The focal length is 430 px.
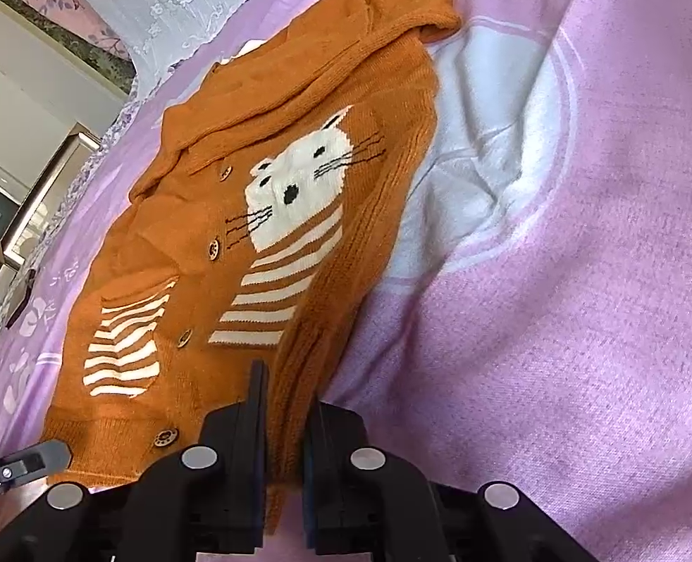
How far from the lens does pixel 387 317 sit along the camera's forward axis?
14.4 centimetres

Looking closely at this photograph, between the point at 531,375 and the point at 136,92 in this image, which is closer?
the point at 531,375

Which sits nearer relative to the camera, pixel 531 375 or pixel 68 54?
pixel 531 375

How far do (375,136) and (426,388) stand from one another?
4.38 inches

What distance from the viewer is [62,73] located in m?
1.362

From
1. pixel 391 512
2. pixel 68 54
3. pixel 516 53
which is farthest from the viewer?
pixel 68 54

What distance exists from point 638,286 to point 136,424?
0.722ft

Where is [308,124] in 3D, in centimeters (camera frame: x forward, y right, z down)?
(23.7, -2.0, -9.0)

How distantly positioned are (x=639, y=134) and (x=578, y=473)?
100 mm

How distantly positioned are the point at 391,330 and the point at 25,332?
22.61 inches

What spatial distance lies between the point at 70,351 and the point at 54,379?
0.205ft

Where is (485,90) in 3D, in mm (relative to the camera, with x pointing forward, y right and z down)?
(166, 62, -79)

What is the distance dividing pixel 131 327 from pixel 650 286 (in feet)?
0.863

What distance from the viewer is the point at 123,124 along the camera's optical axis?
972mm

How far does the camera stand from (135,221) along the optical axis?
1.039ft

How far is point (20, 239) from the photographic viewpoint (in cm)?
138.4

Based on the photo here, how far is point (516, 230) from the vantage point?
127 mm

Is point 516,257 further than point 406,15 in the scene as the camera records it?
No

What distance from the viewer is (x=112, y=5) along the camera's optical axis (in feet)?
2.705

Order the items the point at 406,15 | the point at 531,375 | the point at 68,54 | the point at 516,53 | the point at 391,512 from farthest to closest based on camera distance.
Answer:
1. the point at 68,54
2. the point at 406,15
3. the point at 516,53
4. the point at 531,375
5. the point at 391,512

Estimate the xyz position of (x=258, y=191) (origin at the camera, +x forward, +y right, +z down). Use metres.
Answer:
(0.224, -0.046, -0.048)

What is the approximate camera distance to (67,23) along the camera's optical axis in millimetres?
1211

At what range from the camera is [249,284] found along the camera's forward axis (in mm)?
194
